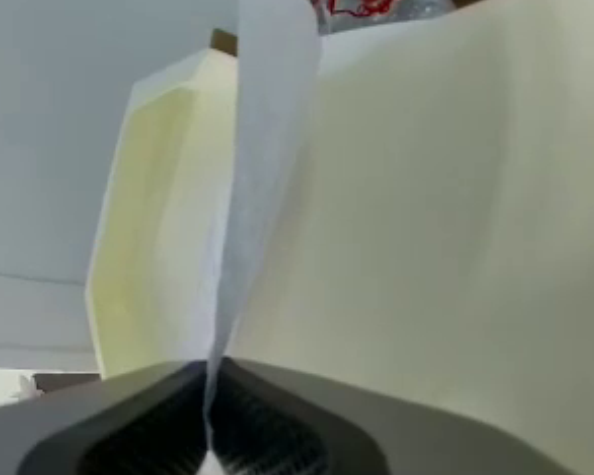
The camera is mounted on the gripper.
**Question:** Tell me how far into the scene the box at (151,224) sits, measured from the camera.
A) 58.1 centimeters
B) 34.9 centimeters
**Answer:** B) 34.9 centimeters

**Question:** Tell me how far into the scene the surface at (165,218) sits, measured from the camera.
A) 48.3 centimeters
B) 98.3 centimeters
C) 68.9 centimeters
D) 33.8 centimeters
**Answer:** D) 33.8 centimeters

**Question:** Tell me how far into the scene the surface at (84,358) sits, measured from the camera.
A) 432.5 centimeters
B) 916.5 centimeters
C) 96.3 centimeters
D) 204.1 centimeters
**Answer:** C) 96.3 centimeters

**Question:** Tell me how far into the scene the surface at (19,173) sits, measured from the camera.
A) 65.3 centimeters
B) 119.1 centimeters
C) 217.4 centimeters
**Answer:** A) 65.3 centimeters

